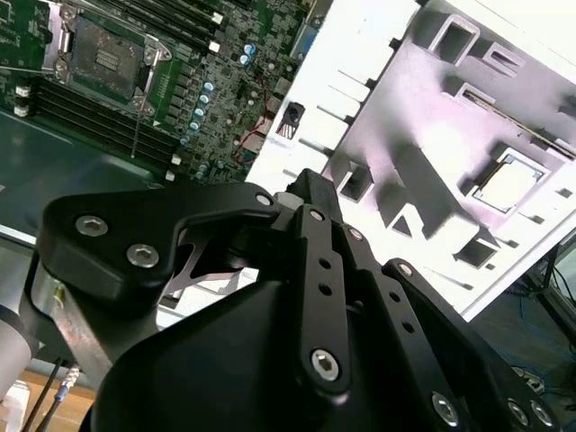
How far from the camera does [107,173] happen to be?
349mm

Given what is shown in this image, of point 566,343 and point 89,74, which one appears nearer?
point 89,74

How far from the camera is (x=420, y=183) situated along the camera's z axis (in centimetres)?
31.7

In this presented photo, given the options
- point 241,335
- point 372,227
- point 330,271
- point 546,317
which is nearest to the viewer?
point 241,335

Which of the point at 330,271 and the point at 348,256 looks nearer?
the point at 330,271

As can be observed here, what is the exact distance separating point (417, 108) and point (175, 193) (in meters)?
0.308

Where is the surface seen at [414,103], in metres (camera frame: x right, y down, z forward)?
(0.123, -0.106, 0.343)

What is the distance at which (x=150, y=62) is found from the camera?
0.315m

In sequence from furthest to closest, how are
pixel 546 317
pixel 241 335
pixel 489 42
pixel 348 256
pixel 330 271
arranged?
pixel 546 317
pixel 489 42
pixel 348 256
pixel 330 271
pixel 241 335

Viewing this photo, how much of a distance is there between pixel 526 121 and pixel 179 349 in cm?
39.8

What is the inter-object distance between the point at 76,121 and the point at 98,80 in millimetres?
52

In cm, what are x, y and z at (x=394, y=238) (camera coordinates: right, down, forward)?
(13.1, 3.1, 43.4)

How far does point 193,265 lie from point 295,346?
0.049m

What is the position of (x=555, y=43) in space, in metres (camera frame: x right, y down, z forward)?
(0.240, -0.151, 0.314)

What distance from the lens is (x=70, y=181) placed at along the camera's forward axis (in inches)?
12.38

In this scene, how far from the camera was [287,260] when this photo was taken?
109 mm

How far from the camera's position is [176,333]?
0.218 feet

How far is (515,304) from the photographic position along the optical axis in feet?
5.186

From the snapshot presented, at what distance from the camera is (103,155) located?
36.4cm

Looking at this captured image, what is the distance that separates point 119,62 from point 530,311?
1889 mm

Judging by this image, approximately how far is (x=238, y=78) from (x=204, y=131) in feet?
0.205

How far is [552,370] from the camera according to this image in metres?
1.820

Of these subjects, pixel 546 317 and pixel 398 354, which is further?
pixel 546 317
